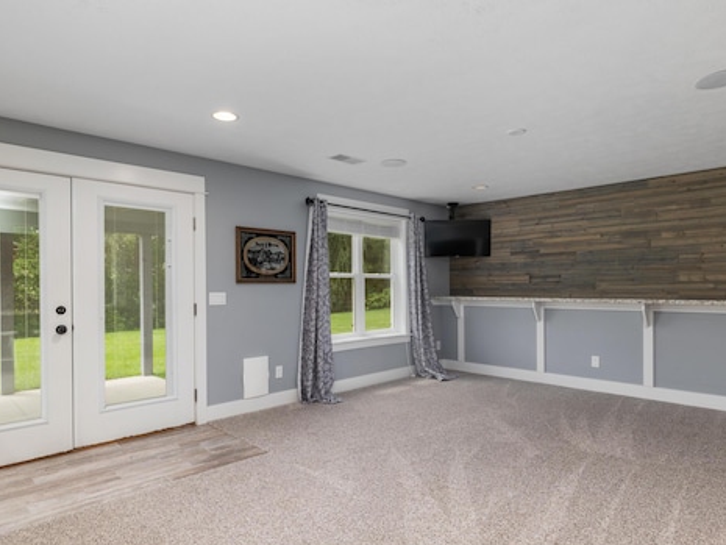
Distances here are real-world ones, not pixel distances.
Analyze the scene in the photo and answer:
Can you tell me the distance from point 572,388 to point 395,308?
7.62ft

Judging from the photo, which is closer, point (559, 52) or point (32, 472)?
point (559, 52)

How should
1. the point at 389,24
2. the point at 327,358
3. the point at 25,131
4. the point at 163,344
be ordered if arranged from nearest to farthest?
the point at 389,24 → the point at 25,131 → the point at 163,344 → the point at 327,358

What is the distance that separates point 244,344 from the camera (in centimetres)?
461

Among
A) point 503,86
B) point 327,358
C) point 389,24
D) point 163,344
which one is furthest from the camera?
point 327,358

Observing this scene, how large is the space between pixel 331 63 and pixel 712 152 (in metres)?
3.56

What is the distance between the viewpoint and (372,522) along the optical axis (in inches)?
96.1

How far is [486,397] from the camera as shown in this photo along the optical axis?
518 centimetres

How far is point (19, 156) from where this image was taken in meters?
3.36

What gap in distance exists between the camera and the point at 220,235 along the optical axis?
4.45m

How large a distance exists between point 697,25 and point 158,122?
3.13 m

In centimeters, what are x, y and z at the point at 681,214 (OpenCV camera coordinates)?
(322, -57, 501)

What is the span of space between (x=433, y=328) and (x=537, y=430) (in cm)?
289

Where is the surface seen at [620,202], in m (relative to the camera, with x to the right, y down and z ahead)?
(2.82, -0.76, 5.43)

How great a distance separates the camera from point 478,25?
221cm

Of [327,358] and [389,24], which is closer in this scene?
[389,24]

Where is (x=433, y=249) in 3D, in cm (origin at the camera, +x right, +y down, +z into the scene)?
(93, -30, 654)

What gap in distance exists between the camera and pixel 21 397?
339cm

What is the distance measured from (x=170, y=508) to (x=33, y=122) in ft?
9.03

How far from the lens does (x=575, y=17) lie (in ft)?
7.07

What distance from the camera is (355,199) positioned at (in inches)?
224

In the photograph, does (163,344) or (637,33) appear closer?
(637,33)

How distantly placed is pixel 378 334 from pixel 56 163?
384 centimetres
